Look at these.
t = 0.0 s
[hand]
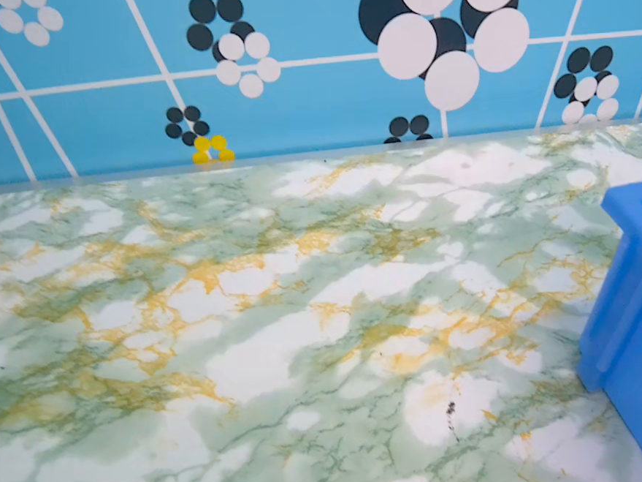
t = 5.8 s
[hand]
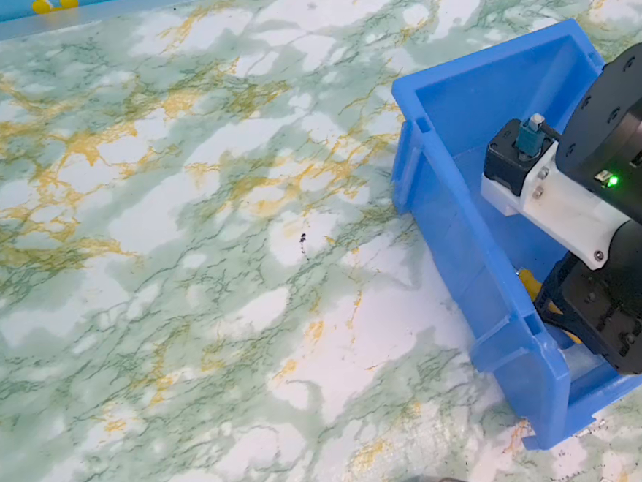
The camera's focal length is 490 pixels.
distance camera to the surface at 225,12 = 0.489 m
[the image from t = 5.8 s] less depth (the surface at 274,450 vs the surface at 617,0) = the surface at 274,450
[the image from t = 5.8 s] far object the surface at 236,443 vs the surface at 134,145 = the surface at 134,145
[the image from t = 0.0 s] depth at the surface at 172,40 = 0.427 m
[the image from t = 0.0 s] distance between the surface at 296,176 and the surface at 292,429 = 0.225 m
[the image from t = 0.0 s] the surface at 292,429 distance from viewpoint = 0.272 m
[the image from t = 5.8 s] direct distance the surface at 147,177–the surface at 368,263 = 0.192 m
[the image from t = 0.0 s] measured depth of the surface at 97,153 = 0.477 m
